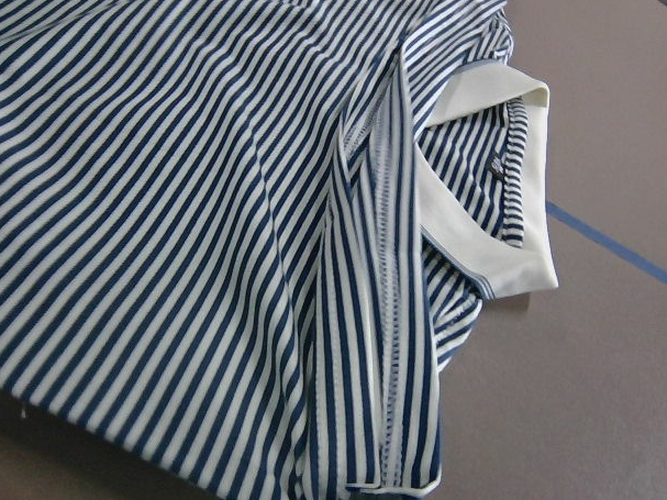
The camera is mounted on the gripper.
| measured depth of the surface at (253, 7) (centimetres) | 29.8 |
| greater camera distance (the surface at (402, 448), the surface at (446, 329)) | surface at (446, 329) |
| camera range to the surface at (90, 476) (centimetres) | 16.5 |
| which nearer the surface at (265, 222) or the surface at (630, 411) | surface at (265, 222) |
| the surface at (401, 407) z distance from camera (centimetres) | 17.4 |
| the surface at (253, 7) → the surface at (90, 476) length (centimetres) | 25.6 |
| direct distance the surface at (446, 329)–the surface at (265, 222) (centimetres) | 9.6 |
